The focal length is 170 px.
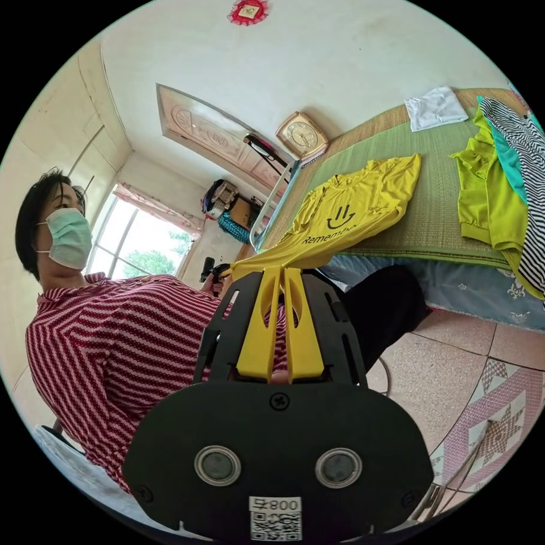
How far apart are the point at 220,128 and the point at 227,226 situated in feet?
5.269

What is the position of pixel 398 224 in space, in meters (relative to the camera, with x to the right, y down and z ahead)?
(0.338, -0.130, 0.362)

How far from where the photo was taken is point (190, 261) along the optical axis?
2906 millimetres

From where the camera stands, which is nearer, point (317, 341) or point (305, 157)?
point (317, 341)

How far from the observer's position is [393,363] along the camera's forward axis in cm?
61.4

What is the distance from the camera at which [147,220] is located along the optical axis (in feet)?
8.444

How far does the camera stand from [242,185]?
228.5cm

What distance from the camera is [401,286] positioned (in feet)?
1.033

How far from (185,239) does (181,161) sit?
1393mm

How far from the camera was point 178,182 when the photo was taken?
2.563m

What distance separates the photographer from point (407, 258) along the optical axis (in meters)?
0.316

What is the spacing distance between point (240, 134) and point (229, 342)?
72.60 inches

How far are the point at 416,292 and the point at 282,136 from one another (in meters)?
1.402

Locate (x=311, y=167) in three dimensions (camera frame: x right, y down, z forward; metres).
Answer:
(0.277, -0.773, 1.071)

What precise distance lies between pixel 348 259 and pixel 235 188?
2316 mm

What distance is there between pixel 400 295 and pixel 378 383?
645 mm

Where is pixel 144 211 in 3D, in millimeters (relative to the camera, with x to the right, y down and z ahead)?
(-2260, -1064, 2337)

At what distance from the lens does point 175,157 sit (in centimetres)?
206.1

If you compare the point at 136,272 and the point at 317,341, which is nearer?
the point at 317,341

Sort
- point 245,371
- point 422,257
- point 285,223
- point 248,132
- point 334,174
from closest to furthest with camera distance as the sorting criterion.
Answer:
point 245,371
point 422,257
point 334,174
point 285,223
point 248,132

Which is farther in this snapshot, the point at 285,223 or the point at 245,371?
the point at 285,223

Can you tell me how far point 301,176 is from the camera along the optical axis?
1.151 metres

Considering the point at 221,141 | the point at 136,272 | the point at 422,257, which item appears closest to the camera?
the point at 422,257
